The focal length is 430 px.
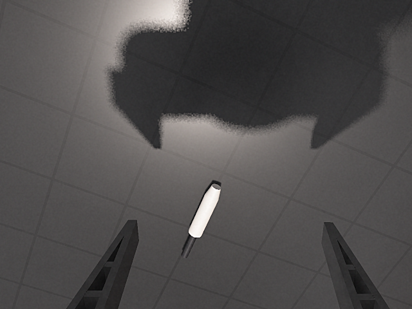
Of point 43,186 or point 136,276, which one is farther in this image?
point 136,276

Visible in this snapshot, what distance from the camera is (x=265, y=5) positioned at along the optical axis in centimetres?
18.3

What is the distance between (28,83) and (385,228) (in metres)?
0.20

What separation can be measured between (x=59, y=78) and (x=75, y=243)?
0.10 m

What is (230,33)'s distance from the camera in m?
0.19

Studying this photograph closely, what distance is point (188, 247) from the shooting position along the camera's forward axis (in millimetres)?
238

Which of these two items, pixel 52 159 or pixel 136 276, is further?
pixel 136 276

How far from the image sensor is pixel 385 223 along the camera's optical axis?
23.3cm

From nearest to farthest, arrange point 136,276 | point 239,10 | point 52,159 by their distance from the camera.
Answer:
point 239,10 < point 52,159 < point 136,276

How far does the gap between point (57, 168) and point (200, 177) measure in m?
0.07

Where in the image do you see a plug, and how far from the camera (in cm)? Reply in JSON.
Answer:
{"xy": [202, 217], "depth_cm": 22.6}

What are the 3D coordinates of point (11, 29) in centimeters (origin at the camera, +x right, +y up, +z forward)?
(-8.5, 5.5, 19.3)

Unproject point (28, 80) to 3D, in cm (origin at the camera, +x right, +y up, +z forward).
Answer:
(-8.2, 3.4, 20.3)

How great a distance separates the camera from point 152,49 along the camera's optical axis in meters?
0.19

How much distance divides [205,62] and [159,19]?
0.090 feet

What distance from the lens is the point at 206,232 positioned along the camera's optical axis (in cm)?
24.0

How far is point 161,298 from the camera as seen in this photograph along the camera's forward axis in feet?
0.87

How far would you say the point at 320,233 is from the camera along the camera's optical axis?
0.24 metres
